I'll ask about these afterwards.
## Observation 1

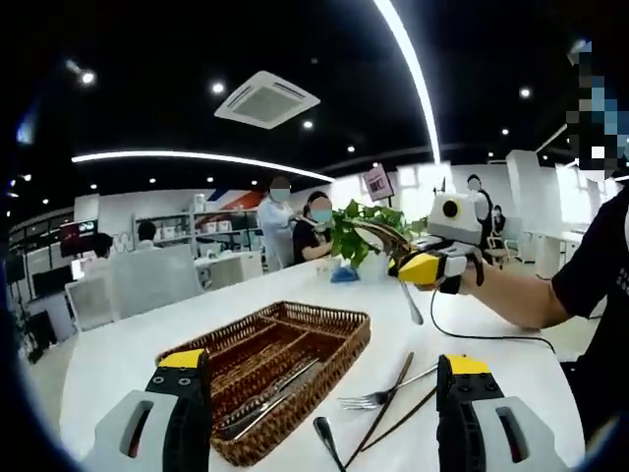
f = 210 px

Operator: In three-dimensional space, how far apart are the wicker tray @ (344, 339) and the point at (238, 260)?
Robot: Approx. 2.87m
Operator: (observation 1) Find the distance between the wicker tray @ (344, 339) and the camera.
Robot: Approx. 0.32m
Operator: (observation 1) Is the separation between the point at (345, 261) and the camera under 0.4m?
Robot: No
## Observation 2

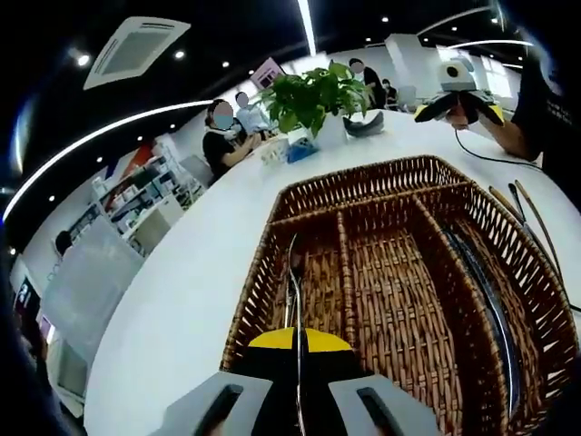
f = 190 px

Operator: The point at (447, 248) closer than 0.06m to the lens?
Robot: No
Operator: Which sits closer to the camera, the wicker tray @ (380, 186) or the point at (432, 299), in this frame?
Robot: The point at (432, 299)
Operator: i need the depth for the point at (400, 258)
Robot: Approx. 0.17m
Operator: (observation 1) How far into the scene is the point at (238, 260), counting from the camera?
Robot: Approx. 2.86m
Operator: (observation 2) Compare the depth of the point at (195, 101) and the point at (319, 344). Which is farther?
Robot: The point at (195, 101)
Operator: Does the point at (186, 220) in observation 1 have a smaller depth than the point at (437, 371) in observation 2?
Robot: No
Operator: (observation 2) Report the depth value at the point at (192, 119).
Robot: Approx. 4.02m
